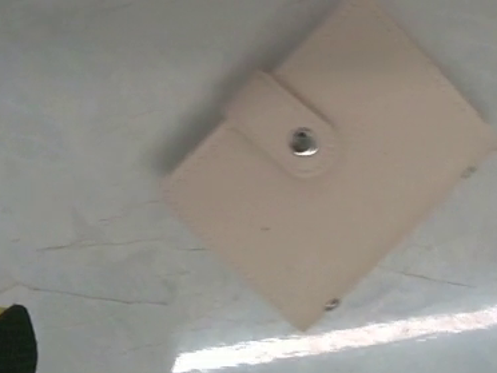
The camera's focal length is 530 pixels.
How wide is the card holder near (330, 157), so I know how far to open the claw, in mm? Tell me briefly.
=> The card holder near (330, 157) is approximately 106 millimetres in width.
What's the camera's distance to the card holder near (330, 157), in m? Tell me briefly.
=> The distance between the lens and the card holder near (330, 157) is 0.188 metres.
